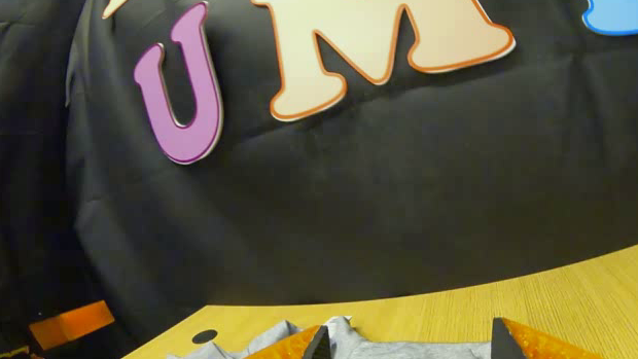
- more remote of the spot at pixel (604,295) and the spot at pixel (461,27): the spot at pixel (461,27)
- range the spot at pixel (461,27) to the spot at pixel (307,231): 0.447 meters
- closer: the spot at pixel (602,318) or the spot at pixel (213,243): the spot at pixel (602,318)
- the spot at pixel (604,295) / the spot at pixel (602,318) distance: 0.054 meters
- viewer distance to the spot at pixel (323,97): 0.503 meters
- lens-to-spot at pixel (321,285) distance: 0.578 meters
